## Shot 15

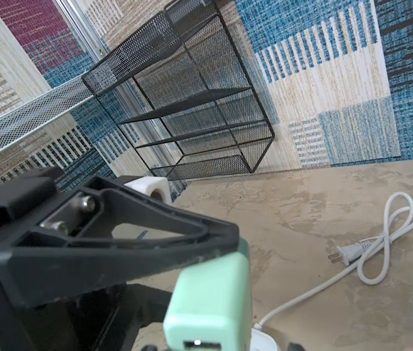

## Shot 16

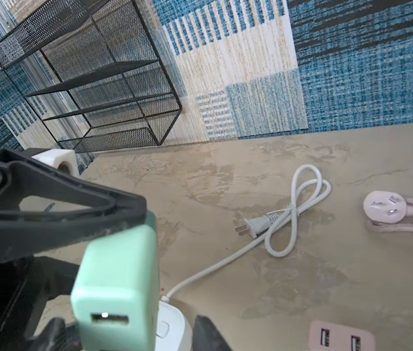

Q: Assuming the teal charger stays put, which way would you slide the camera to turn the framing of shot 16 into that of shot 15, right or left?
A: left
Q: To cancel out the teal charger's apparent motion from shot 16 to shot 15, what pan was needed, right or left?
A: right
